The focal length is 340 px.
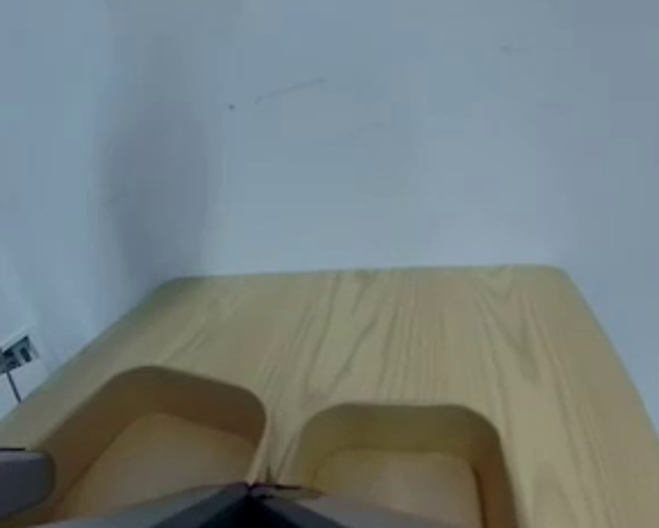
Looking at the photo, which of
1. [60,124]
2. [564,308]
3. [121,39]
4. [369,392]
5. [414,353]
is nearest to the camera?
[369,392]

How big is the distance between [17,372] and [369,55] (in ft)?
2.667

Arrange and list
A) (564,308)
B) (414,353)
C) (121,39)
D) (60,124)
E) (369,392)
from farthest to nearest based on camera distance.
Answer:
(60,124) > (121,39) > (564,308) > (414,353) > (369,392)

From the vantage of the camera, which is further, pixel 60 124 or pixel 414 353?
pixel 60 124

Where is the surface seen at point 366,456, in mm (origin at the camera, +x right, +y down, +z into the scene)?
(28, 121, 201)

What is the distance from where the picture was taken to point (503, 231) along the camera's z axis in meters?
0.411

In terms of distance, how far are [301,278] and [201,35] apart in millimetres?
355

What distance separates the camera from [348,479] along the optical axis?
0.188m

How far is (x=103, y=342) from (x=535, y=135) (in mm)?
589

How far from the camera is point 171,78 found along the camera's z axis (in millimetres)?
424

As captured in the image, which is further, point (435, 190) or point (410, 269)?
point (410, 269)

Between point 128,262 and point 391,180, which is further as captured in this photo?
point 128,262

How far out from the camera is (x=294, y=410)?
0.837 ft

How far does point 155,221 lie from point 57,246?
312 mm

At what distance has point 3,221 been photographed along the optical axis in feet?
1.915

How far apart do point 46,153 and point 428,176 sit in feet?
2.179

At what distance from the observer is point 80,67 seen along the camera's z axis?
0.434 m

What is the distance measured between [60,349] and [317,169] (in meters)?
0.764

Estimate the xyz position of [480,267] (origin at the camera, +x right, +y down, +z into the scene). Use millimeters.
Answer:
(190, 1, 432)

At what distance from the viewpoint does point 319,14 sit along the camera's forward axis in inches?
14.29

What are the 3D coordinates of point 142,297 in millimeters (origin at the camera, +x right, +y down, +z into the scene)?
(-366, 59, 603)

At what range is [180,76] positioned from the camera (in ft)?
1.381

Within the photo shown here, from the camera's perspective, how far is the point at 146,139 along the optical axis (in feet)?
1.538
